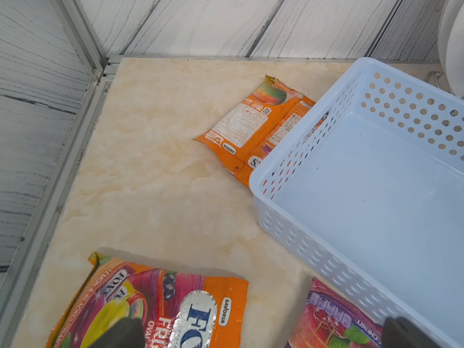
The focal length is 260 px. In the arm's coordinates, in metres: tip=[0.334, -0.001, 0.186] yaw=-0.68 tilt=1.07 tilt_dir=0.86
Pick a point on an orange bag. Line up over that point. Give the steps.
Orange bag: at (255, 126)
Going straight down, the gripper lands at: (245, 347)
Error right in the image ≈ 0.009 m
Error up in the image ≈ 0.236 m
Image right, in the arm's axes = (cos(yaw), sin(yaw)) = (cos(-0.68), sin(-0.68)) = (0.778, -0.629)
Image up, in the arm's axes = (-sin(yaw), cos(yaw)) = (0.629, 0.778)
Move = error right · image right + error up · image up = 0.009 · (0.778, -0.629) + 0.236 · (0.629, 0.778) = (0.155, 0.178) m
New position = tip + move = (0.334, -0.001) + (0.155, 0.178) = (0.489, 0.177) m
Distance to move = √(0.155² + 0.178²) = 0.236 m
Lined up before the move (within 0.02 m)? 0.236 ≥ 0.02, so no
